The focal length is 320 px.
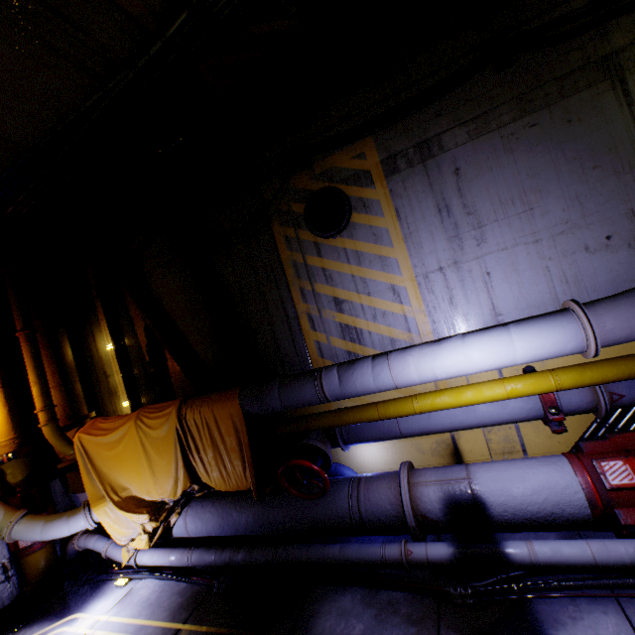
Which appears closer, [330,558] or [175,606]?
[330,558]

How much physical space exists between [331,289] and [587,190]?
12.0 ft

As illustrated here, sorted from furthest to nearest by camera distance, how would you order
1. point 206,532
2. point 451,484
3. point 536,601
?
1. point 206,532
2. point 451,484
3. point 536,601

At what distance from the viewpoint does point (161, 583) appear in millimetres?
4715

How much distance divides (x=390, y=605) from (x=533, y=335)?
319 cm

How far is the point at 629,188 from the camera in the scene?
3898mm

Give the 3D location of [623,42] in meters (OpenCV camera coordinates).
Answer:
(3.68, -3.31, 3.81)

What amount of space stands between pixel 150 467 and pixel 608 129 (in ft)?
26.8

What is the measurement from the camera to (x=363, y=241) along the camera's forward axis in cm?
511

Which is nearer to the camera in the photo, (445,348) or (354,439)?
(445,348)

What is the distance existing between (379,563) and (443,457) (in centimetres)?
190

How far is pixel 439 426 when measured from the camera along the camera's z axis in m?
4.22

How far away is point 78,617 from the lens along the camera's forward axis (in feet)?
14.8

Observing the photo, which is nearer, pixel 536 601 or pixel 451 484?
pixel 536 601

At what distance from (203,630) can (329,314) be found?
4.35 metres

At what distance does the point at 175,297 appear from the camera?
660 centimetres

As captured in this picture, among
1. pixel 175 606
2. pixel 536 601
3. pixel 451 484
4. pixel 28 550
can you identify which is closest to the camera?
pixel 536 601

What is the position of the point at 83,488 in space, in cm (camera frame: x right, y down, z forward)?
(-462, 339, 628)

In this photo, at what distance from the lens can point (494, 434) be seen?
4648 mm

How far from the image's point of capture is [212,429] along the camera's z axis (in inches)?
195

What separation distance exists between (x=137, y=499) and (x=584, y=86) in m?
8.95

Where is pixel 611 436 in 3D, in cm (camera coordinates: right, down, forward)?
(328, 132, 354)

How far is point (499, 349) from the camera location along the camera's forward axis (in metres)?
3.46
